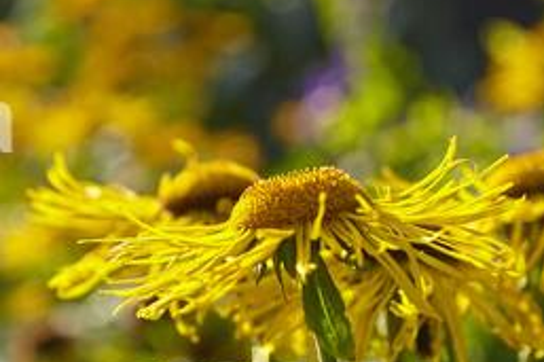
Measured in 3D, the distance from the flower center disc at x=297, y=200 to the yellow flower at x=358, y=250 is 2.0 cm.
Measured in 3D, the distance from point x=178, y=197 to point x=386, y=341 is 8.2 cm.
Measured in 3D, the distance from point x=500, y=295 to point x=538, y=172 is 6.2 cm.
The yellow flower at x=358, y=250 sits 58.7 cm from the camera.
